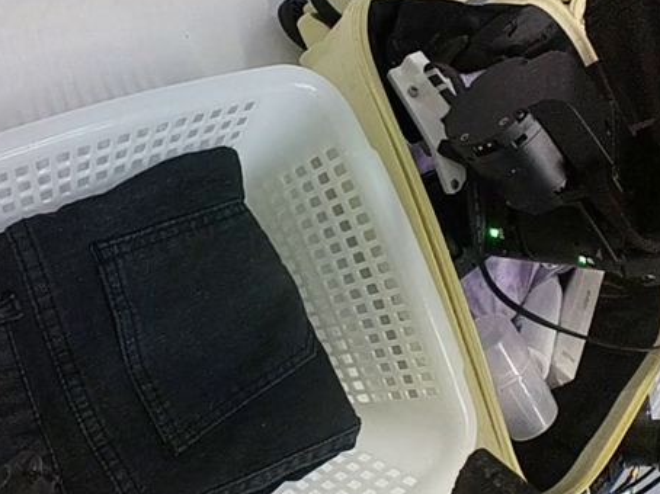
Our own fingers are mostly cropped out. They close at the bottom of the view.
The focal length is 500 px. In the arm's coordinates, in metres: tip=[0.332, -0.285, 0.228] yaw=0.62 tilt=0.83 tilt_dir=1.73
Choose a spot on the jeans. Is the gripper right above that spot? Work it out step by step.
Jeans: pixel (124, 336)
Where the gripper would land: (113, 413)
Gap right in the picture ~ 0.003 m
Gap up in the picture ~ 0.041 m
Picture right, in the arm's axes = (cos(yaw), sin(yaw)) = (cos(0.62), sin(0.62)) = (0.814, 0.581)
Picture up, in the arm's axes = (-sin(yaw), cos(yaw)) = (-0.581, 0.814)
Move = gap right * picture right + gap up * picture up = 0.003 * (0.814, 0.581) + 0.041 * (-0.581, 0.814) = (-0.021, 0.035) m
Goal = tip + move = (0.332, -0.285) + (-0.021, 0.035) = (0.311, -0.250) m
Distance to move = sqrt((-0.021)**2 + 0.035**2) = 0.041 m
Lined up (within 0.02 m)? 0.041 >= 0.02, so no
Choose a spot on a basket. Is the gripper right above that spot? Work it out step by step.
Basket: pixel (322, 198)
Where the gripper would land: (113, 413)
Gap right in the picture ~ 0.111 m
Gap up in the picture ~ 0.125 m
Picture right, in the arm's axes = (cos(yaw), sin(yaw)) = (cos(0.62), sin(0.62)) = (0.814, 0.581)
Picture up, in the arm's axes = (-sin(yaw), cos(yaw)) = (-0.581, 0.814)
Move = gap right * picture right + gap up * picture up = 0.111 * (0.814, 0.581) + 0.125 * (-0.581, 0.814) = (0.018, 0.166) m
Goal = tip + move = (0.332, -0.285) + (0.018, 0.166) = (0.350, -0.119) m
Distance to move = sqrt(0.018**2 + 0.166**2) = 0.167 m
Lined up (within 0.02 m)? 0.167 >= 0.02, so no
